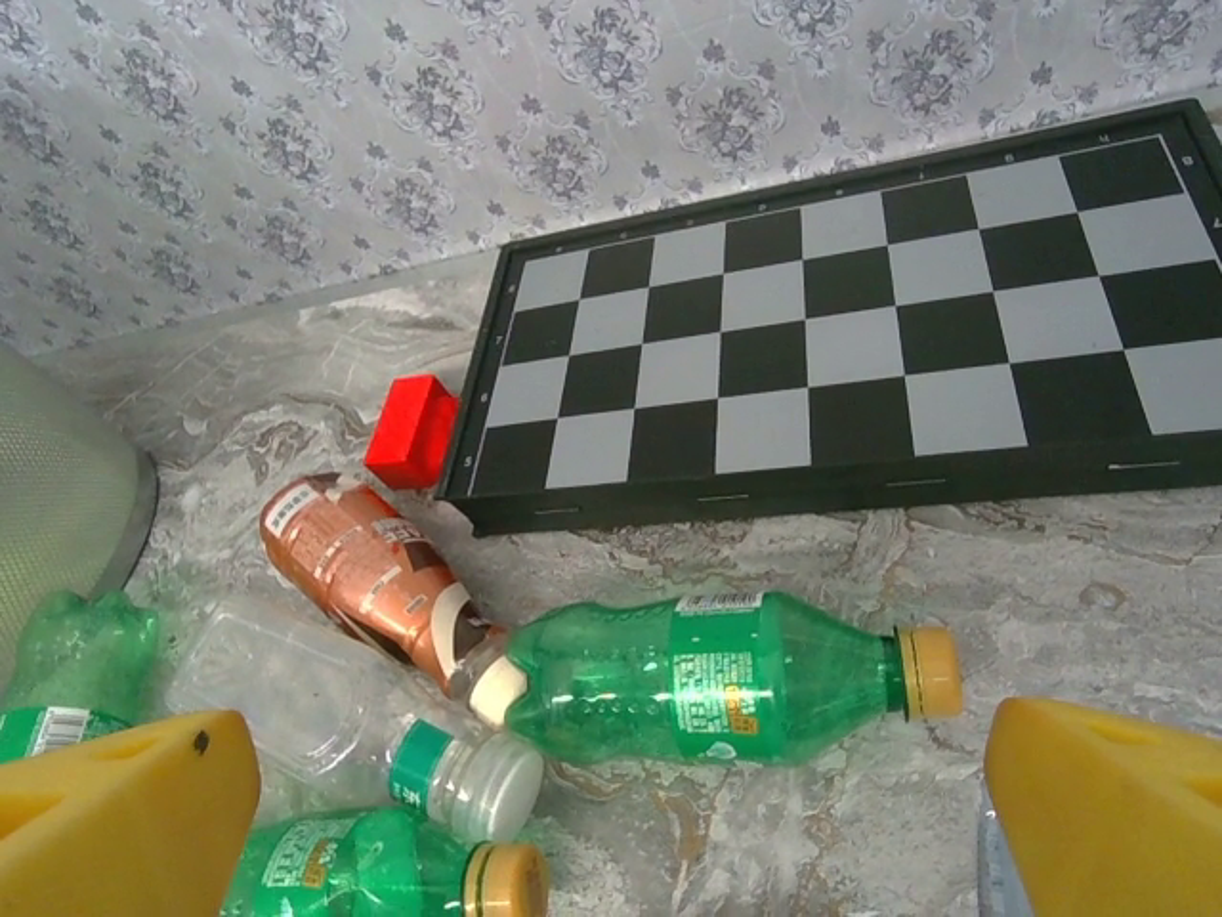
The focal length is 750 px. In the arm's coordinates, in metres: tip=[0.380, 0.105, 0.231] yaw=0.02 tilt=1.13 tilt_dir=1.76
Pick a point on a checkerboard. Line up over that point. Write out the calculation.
Checkerboard: pixel (862, 344)
Going straight down, the gripper lands: below the picture
Offset right in the picture ≈ 0.058 m
Offset up in the picture ≈ 0.209 m
Picture right, in the arm's axes = (cos(yaw), sin(yaw)) = (cos(0.02), sin(0.02)) = (1.000, 0.020)
Picture up, in the arm's axes = (-sin(yaw), cos(yaw)) = (-0.020, 1.000)
Move = offset right × picture right + offset up × picture up = 0.058 × (1.000, 0.020) + 0.209 × (-0.020, 1.000) = (0.054, 0.210) m
New position = tip + move = (0.380, 0.105) + (0.054, 0.210) = (0.434, 0.315) m
Length of the move = √(0.054² + 0.210²) = 0.217 m
Lined up before moving (within 0.02 m)? 0.217 ≥ 0.02, so no
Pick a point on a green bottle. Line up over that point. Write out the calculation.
Green bottle: pixel (707, 679)
Going straight down, the gripper lands: below the picture
Offset right in the picture ≈ -0.022 m
Offset up in the picture ≈ 0.065 m
Picture right, in the arm's axes = (cos(yaw), sin(yaw)) = (cos(0.02), sin(0.02)) = (1.000, 0.020)
Picture up, in the arm's axes = (-sin(yaw), cos(yaw)) = (-0.020, 1.000)
Move = offset right × picture right + offset up × picture up = -0.022 × (1.000, 0.020) + 0.065 × (-0.020, 1.000) = (-0.023, 0.065) m
New position = tip + move = (0.380, 0.105) + (-0.023, 0.065) = (0.357, 0.170) m
Length of the move = √((-0.023)² + 0.065²) = 0.069 m
Lined up before moving (within 0.02 m)? 0.069 ≥ 0.02, so no
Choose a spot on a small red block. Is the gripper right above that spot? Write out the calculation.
Small red block: pixel (411, 432)
Going straight down, the gripper lands: below the picture
Offset right in the picture ≈ -0.180 m
Offset up in the picture ≈ 0.237 m
Picture right, in the arm's axes = (cos(yaw), sin(yaw)) = (cos(0.02), sin(0.02)) = (1.000, 0.020)
Picture up, in the arm's axes = (-sin(yaw), cos(yaw)) = (-0.020, 1.000)
Move = offset right × picture right + offset up × picture up = -0.180 × (1.000, 0.020) + 0.237 × (-0.020, 1.000) = (-0.185, 0.233) m
New position = tip + move = (0.380, 0.105) + (-0.185, 0.233) = (0.195, 0.338) m
Length of the move = √((-0.185)² + 0.233²) = 0.298 m
Lined up (within 0.02 m)? 0.298 ≥ 0.02, so no
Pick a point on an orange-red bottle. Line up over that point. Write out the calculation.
Orange-red bottle: pixel (363, 572)
Going straight down, the gripper lands: below the picture
Offset right in the picture ≈ -0.173 m
Offset up in the picture ≈ 0.136 m
Picture right, in the arm's axes = (cos(yaw), sin(yaw)) = (cos(0.02), sin(0.02)) = (1.000, 0.020)
Picture up, in the arm's axes = (-sin(yaw), cos(yaw)) = (-0.020, 1.000)
Move = offset right × picture right + offset up × picture up = -0.173 × (1.000, 0.020) + 0.136 × (-0.020, 1.000) = (-0.176, 0.133) m
New position = tip + move = (0.380, 0.105) + (-0.176, 0.133) = (0.204, 0.238) m
Length of the move = √((-0.176)² + 0.133²) = 0.221 m
Lined up before moving (within 0.02 m)? 0.221 ≥ 0.02, so no
